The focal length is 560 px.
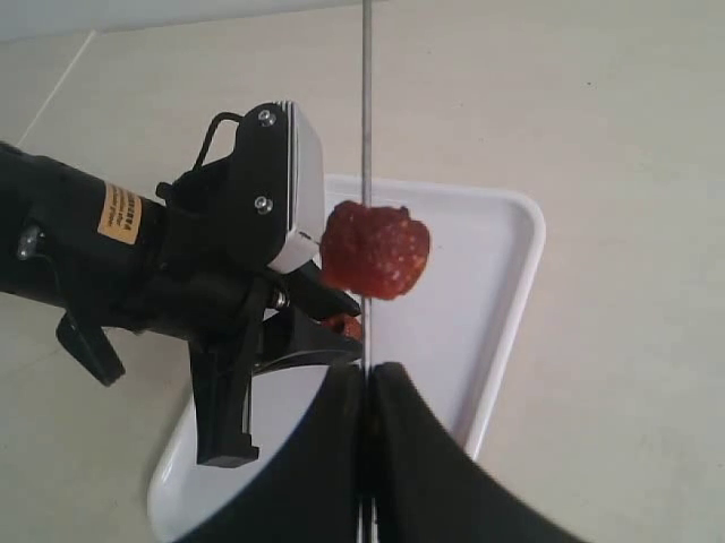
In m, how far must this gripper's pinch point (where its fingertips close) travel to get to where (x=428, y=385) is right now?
0.195

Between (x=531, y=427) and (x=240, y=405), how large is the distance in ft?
0.468

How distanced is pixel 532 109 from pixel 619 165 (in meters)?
0.073

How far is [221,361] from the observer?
0.229 m

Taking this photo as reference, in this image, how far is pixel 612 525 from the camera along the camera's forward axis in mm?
240

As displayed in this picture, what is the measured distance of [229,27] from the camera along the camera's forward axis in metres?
0.612

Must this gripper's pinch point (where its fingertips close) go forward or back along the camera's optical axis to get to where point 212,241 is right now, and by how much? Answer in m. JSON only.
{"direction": "forward", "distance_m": 0.098}

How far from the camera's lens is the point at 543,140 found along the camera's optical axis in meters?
0.347

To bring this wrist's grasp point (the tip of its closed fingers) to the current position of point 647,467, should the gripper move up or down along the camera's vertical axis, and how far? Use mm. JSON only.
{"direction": "down", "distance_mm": 61}

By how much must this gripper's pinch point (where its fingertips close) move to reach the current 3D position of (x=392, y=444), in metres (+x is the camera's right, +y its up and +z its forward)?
(0.003, 0.004, -0.035)

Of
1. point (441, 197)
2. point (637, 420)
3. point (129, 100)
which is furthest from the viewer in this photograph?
point (129, 100)

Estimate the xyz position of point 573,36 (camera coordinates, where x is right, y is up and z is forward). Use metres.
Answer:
(0.141, 0.142, 0.375)

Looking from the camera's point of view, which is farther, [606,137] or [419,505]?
[606,137]

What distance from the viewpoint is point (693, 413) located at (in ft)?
0.802

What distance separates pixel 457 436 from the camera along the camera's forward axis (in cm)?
28.7

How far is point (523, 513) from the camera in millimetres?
66

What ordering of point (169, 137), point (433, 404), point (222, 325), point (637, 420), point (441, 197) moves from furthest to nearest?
point (169, 137), point (441, 197), point (433, 404), point (637, 420), point (222, 325)

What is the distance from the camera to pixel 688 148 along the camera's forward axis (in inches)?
11.84

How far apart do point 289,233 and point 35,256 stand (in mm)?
88

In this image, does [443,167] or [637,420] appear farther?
[443,167]

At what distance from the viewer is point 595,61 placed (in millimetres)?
357

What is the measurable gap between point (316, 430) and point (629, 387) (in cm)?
22.0

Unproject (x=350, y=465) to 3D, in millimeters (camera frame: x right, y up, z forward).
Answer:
(-1, -30, 79)

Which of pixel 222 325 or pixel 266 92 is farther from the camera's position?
pixel 266 92

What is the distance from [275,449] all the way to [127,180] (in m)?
0.353

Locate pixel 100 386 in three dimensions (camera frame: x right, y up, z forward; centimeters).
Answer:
(-20.6, -10.8, 44.6)

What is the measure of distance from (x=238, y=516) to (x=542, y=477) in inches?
9.11
